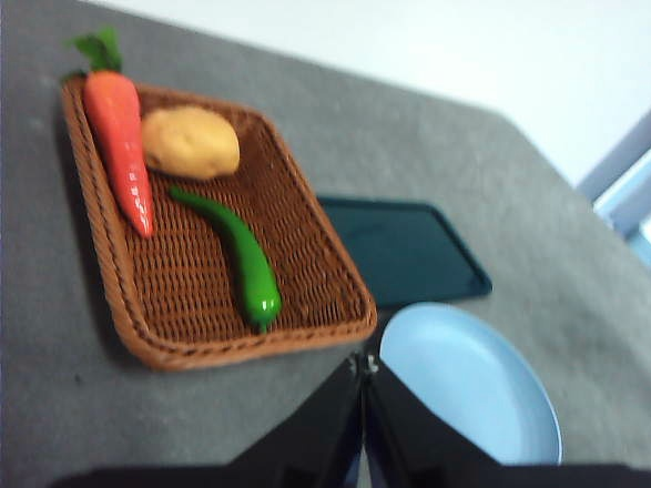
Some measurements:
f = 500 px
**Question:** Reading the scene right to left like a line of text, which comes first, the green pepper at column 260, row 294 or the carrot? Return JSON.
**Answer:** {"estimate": "the green pepper"}

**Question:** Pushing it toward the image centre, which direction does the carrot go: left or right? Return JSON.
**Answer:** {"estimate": "right"}

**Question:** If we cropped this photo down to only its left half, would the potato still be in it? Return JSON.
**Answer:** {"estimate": "yes"}

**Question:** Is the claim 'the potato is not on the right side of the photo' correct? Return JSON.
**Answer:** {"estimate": "yes"}

